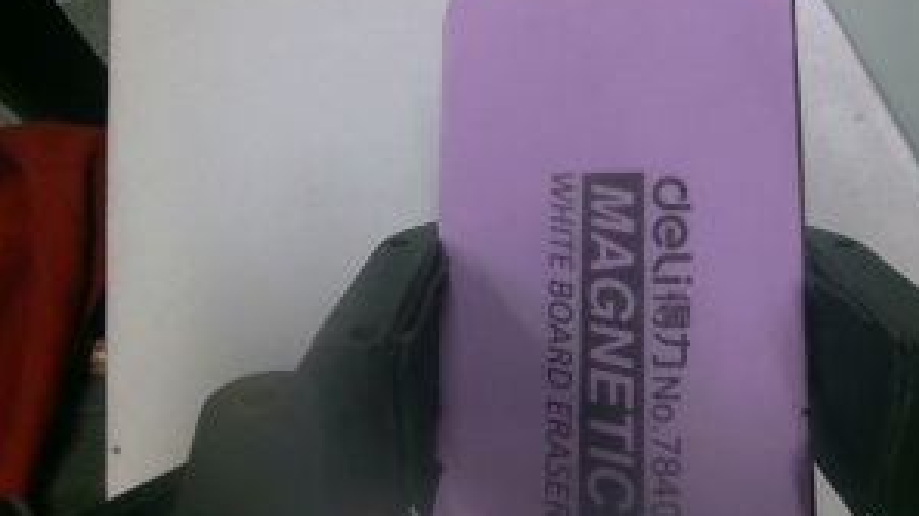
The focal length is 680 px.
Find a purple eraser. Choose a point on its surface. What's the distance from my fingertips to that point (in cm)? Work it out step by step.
Where the fingertips would meet: pixel (605, 270), depth ≈ 11.2 cm
Purple eraser: pixel (629, 495), depth ≈ 7.5 cm
Forward = object depth - fingertip depth = 7.5 - 11.2 = -3.7 cm
Right of the fingertips ≈ 0.0 cm
Down from the fingertips ≈ 2.3 cm
Total distance = √(forward² + right² + down²) = √((-3.7)² + 0.0² + 2.3²) = 4.4 cm
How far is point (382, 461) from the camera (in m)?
0.07
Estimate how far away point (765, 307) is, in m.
0.08
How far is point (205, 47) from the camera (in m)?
0.19
